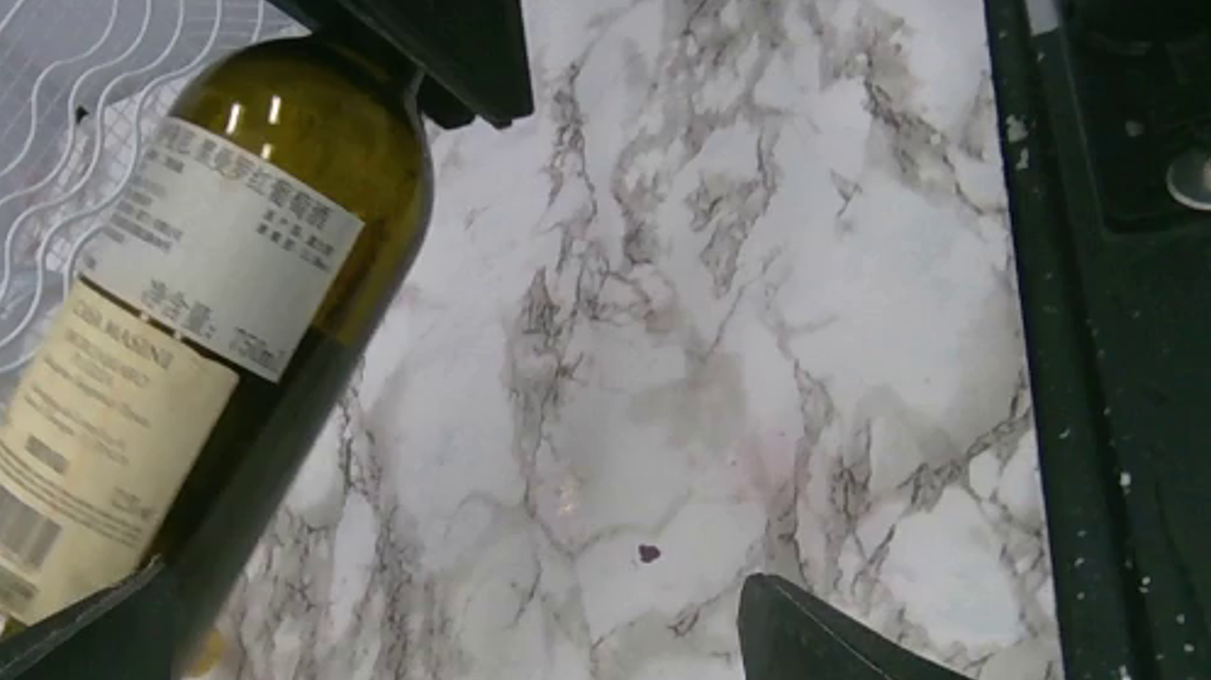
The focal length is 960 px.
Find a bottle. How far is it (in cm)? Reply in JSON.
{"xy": [240, 276], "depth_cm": 22.6}
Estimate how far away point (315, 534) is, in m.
0.476
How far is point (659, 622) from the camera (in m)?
0.366
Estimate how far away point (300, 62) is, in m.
0.238
